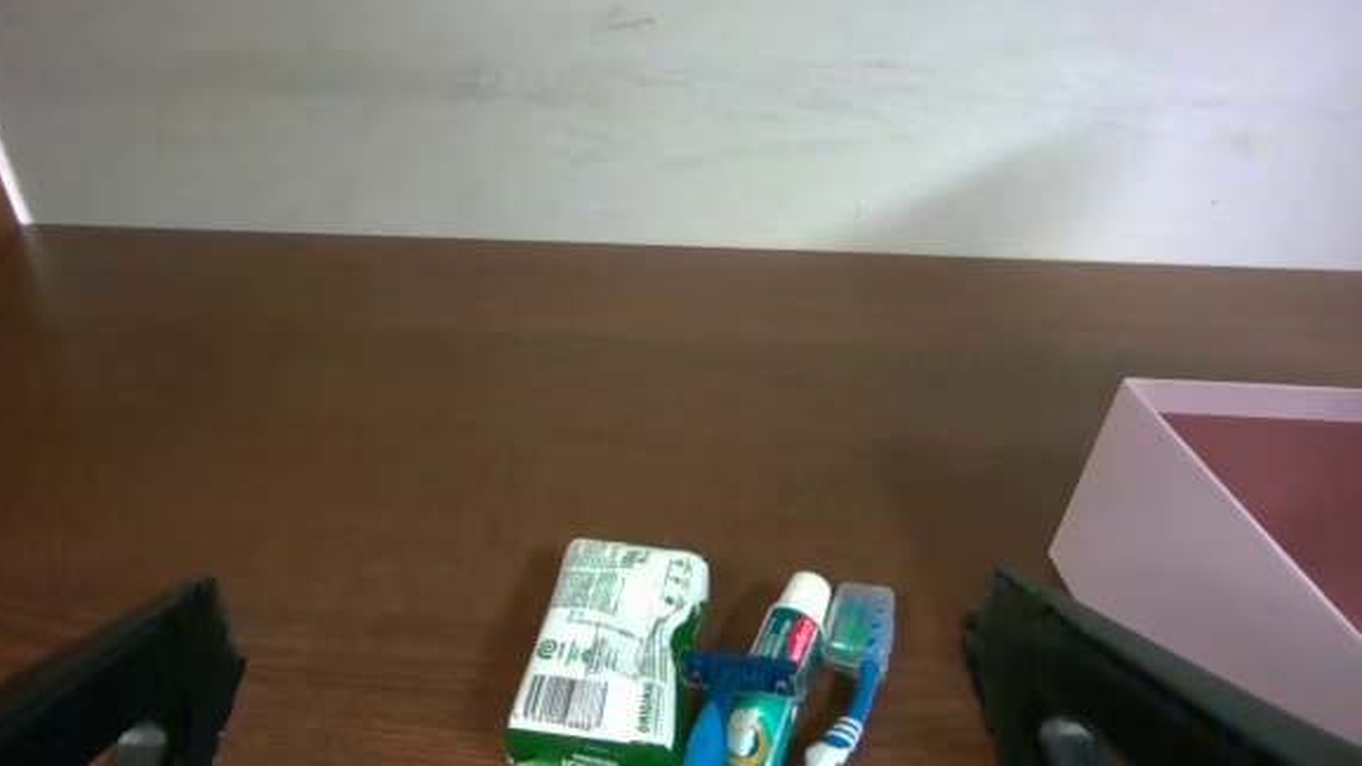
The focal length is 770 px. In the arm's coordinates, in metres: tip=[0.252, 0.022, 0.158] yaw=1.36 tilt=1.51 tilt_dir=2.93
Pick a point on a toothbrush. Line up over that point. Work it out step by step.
Toothbrush: at (861, 613)
Spot straight below the gripper: below the image
Gap right in the image ≈ 0.097 m
Gap up in the image ≈ 0.134 m
Image right, in the arm's axes = (cos(yaw), sin(yaw)) = (cos(1.36), sin(1.36)) = (0.209, 0.978)
Image up, in the arm's axes = (-sin(yaw), cos(yaw)) = (-0.978, 0.209)
Move = gap right * image right + gap up * image up = 0.097 * (0.209, 0.978) + 0.134 * (-0.978, 0.209) = (-0.111, 0.123) m
Goal = tip + move = (0.252, 0.022) + (-0.111, 0.123) = (0.141, 0.145) m
Length of the move = sqrt((-0.111)^2 + 0.123^2) = 0.166 m
Already lined up (within 0.02 m)? 0.166 >= 0.02, so no
